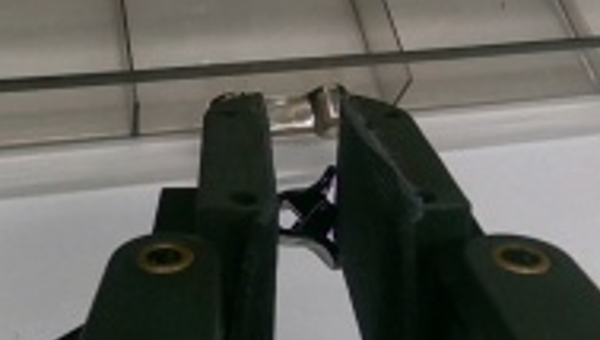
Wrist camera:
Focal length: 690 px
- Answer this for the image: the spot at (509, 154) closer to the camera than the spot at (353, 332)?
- Nope.
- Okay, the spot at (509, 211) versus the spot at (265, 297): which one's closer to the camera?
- The spot at (265, 297).
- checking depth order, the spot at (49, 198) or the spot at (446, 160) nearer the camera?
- The spot at (49, 198).
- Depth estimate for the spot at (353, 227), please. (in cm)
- 10.0 cm.
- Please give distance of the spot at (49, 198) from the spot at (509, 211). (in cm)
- 12.1 cm.
